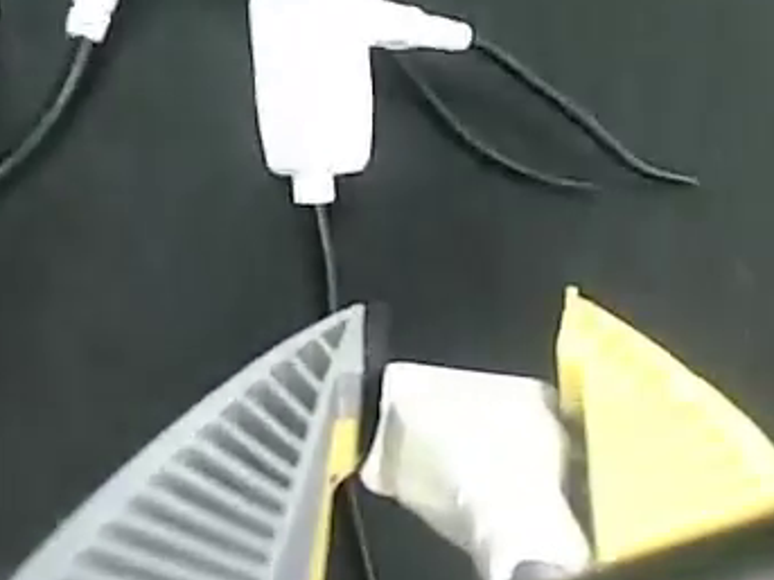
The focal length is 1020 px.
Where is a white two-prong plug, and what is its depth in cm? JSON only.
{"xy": [456, 468], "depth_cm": 10.6}
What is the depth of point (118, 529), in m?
0.086
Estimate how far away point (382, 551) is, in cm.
28.2
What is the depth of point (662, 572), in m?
0.076
